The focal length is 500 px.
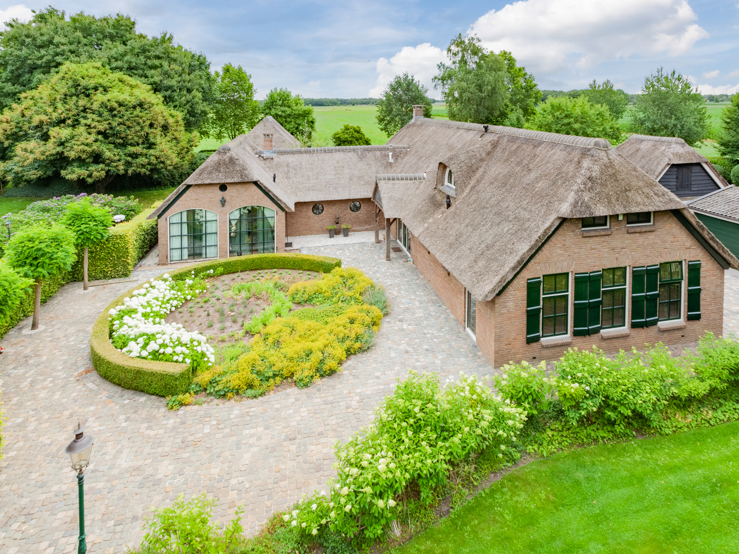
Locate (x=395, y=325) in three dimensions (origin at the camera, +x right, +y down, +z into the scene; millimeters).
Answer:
(853, 1576, 16248)

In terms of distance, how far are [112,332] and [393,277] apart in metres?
10.6

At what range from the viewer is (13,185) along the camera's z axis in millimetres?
38082

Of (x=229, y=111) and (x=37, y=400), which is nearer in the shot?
(x=37, y=400)

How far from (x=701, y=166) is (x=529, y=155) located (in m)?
13.8

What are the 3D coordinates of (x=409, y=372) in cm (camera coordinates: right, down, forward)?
(78, 182, 955)

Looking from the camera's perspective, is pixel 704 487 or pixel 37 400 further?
pixel 37 400

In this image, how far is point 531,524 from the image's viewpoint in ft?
26.5

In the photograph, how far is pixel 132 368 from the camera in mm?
12796

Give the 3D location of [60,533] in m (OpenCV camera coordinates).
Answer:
(-5.03, 4.19, 8.43)

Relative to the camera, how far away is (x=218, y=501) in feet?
29.4

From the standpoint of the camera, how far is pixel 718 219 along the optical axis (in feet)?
70.4

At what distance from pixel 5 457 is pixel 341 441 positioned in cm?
674

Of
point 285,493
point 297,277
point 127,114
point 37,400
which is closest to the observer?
point 285,493

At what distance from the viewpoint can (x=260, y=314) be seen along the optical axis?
56.7 ft

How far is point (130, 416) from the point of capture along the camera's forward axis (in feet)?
38.8

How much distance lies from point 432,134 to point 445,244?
47.6ft

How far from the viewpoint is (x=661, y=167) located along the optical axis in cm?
2379

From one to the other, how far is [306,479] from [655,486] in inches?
248

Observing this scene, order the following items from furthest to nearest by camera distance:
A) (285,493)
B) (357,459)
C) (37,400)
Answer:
(37,400) > (285,493) > (357,459)

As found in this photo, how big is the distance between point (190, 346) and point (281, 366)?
2.52 metres

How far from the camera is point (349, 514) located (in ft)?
24.9
